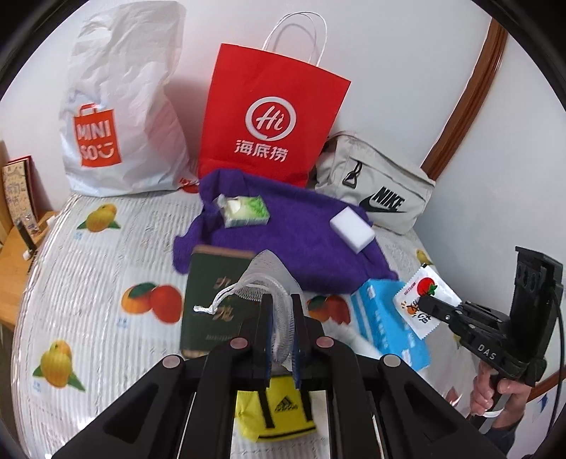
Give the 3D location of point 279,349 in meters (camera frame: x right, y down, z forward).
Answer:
(0.000, 0.064, 0.123)

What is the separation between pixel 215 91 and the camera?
0.902ft

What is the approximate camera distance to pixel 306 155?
1.284ft

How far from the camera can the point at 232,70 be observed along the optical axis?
0.821 feet

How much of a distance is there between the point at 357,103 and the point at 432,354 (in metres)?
0.595

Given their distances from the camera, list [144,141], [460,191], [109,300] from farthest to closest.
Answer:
[460,191], [144,141], [109,300]

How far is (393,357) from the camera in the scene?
6.5 centimetres

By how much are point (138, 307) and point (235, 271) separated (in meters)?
0.134

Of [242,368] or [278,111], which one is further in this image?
[278,111]

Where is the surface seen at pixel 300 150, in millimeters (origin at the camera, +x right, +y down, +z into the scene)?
(40, -178, 382)

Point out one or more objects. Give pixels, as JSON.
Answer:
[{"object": "mesh pouch", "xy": [263, 279]}]

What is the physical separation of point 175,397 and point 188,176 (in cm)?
41.1

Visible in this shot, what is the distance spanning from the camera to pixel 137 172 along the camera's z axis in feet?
0.894

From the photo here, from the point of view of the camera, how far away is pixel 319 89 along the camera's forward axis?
29.1 centimetres

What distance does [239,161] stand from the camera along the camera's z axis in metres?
0.387

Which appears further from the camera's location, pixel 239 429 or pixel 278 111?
pixel 278 111

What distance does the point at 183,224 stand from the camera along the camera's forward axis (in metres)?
0.324

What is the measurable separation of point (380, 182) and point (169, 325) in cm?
48.6
